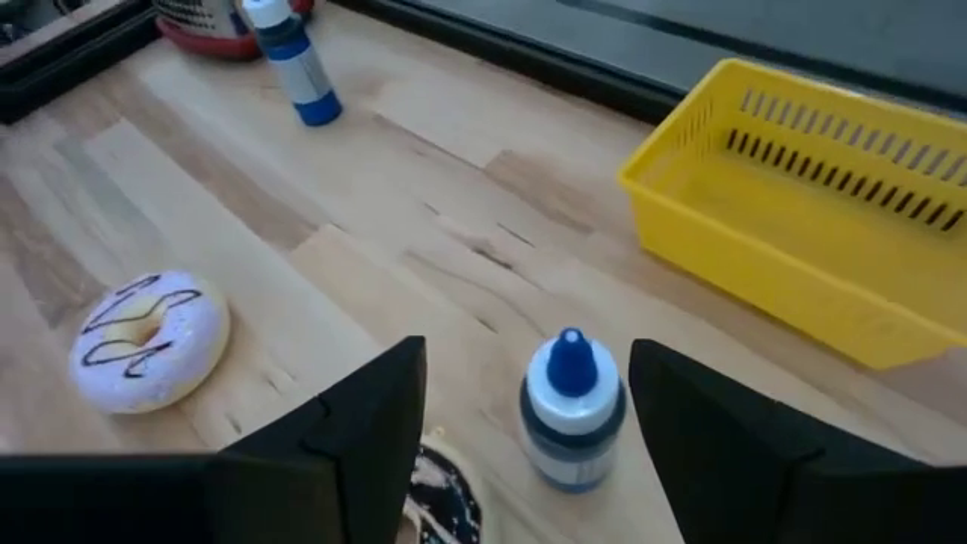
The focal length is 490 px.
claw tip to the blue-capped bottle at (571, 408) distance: 4 centimeters
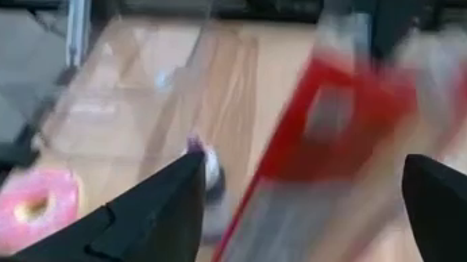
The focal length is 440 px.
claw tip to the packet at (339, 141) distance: 3 centimeters
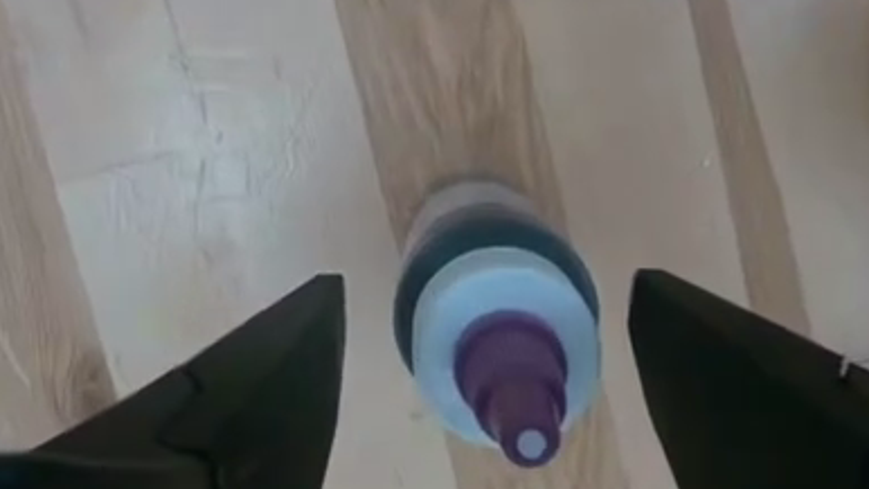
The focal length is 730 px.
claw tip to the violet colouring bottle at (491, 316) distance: 1 centimeter
